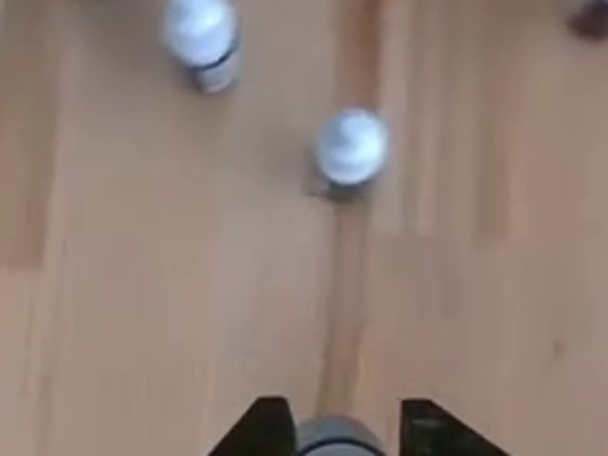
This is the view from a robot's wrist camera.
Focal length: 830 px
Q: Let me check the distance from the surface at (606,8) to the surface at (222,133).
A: Approximately 4.4 inches
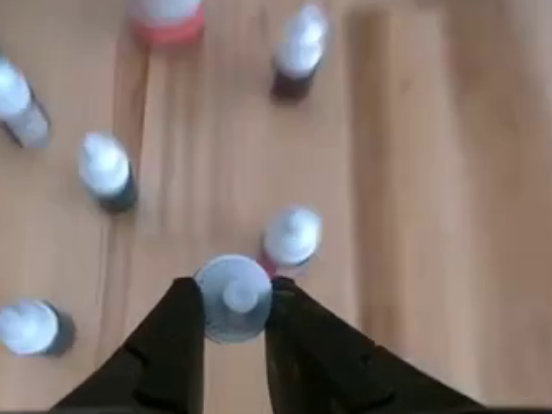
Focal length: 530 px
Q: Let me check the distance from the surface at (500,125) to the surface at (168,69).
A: Approximately 5.7 inches
